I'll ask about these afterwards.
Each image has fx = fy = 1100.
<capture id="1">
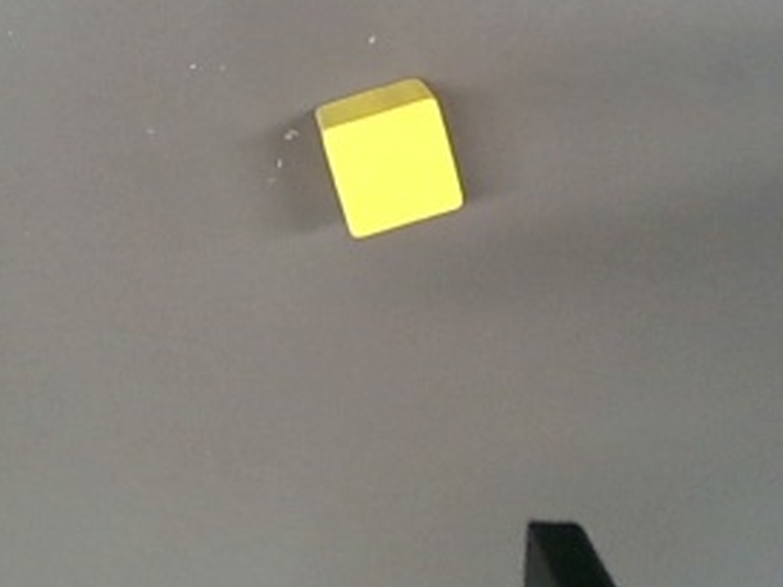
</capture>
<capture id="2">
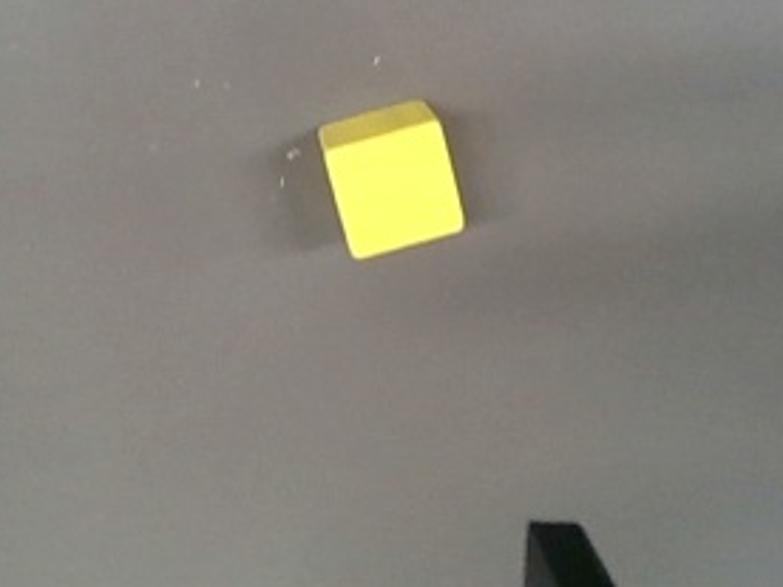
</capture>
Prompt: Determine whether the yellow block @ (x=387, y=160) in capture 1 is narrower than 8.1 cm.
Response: yes

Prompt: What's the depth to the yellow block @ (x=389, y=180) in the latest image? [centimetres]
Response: ~45.0 cm

